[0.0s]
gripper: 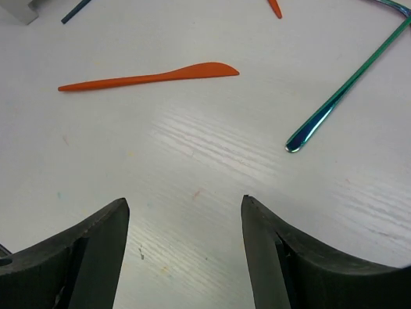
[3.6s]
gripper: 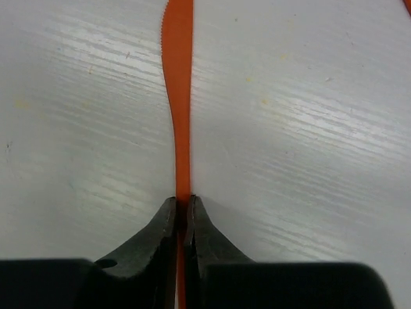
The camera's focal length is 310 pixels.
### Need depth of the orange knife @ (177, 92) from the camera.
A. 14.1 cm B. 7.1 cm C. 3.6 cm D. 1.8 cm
A. 14.1 cm

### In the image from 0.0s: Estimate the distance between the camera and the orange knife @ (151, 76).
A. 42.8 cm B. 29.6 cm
B. 29.6 cm

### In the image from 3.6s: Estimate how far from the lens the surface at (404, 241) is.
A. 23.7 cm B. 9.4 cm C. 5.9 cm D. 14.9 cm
D. 14.9 cm

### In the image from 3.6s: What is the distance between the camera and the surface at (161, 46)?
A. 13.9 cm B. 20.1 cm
A. 13.9 cm

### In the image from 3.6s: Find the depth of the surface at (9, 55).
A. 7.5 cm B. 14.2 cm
B. 14.2 cm

